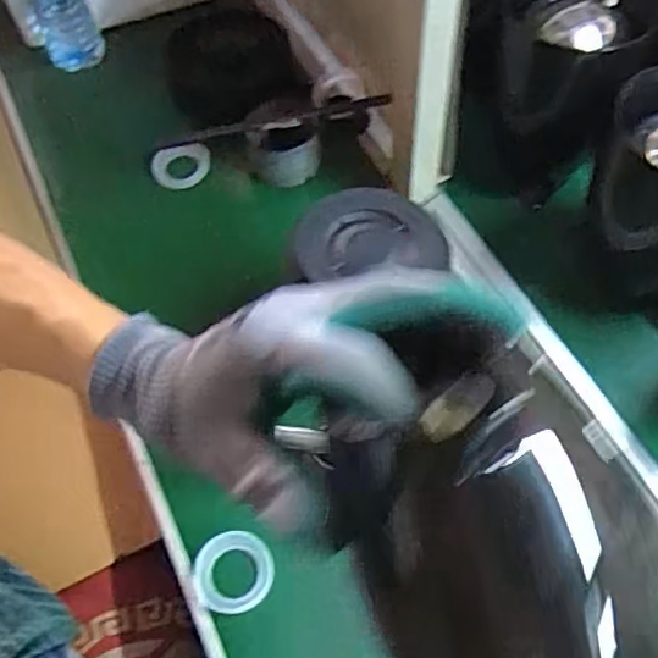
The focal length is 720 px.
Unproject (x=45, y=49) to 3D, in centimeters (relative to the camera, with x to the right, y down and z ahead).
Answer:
(-34.0, -33.6, 86.7)

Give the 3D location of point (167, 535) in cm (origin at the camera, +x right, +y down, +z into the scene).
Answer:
(-12.8, 16.4, 57.4)

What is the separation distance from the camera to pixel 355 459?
0.844 feet

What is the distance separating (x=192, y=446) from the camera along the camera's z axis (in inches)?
12.19

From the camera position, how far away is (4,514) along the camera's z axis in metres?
0.705

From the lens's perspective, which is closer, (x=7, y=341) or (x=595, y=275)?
(x=7, y=341)

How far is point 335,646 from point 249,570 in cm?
8.7

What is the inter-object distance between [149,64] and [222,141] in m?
0.225

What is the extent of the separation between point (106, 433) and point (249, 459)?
0.468 meters

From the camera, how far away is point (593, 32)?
0.643 metres

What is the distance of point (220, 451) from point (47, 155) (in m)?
0.663

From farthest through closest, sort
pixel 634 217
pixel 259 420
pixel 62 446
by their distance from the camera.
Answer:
pixel 62 446, pixel 634 217, pixel 259 420

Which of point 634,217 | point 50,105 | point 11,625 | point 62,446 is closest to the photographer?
point 11,625

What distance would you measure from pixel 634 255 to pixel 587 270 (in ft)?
0.261

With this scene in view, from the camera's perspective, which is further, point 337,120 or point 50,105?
point 50,105

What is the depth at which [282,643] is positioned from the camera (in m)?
0.532

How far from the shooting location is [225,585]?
0.559 meters

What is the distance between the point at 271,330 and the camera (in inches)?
11.43

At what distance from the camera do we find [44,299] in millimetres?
362

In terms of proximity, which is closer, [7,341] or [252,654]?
[7,341]

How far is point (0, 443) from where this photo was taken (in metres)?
0.709

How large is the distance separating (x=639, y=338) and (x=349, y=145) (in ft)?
1.214

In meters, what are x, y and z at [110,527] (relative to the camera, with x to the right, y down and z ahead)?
(-0.214, 0.195, 0.705)
